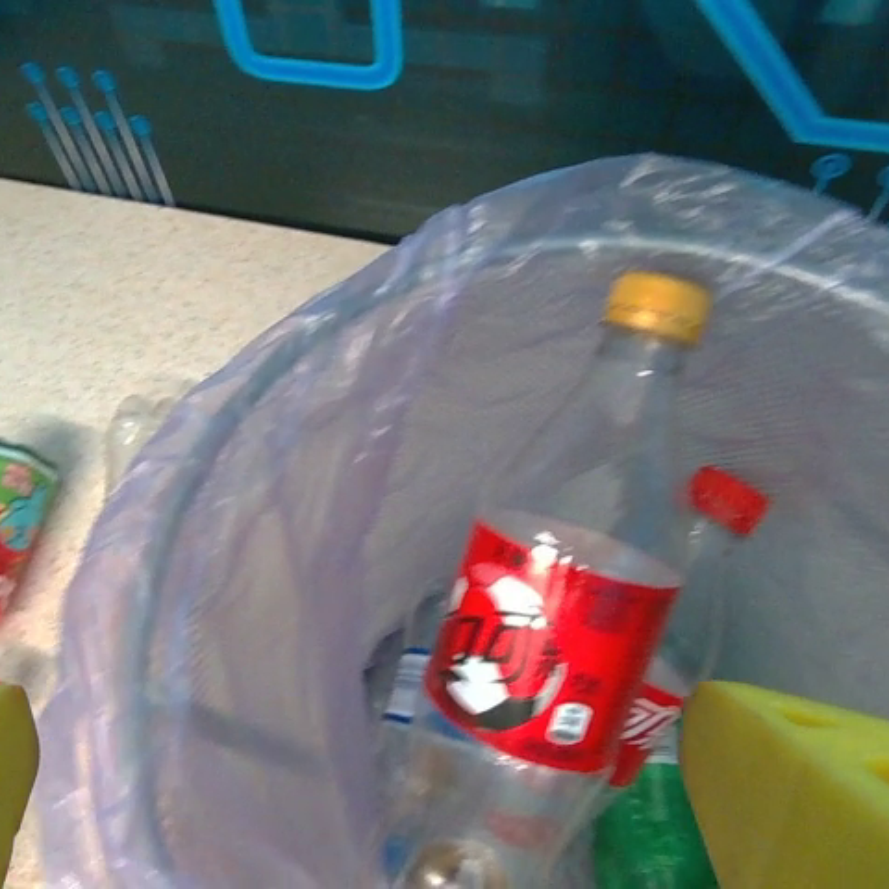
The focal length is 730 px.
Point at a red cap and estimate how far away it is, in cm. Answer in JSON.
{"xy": [726, 500], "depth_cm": 28.8}
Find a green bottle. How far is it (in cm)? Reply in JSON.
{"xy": [649, 847], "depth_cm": 35.1}
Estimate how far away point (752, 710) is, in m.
0.079
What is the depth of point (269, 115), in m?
0.563
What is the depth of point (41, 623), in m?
0.498
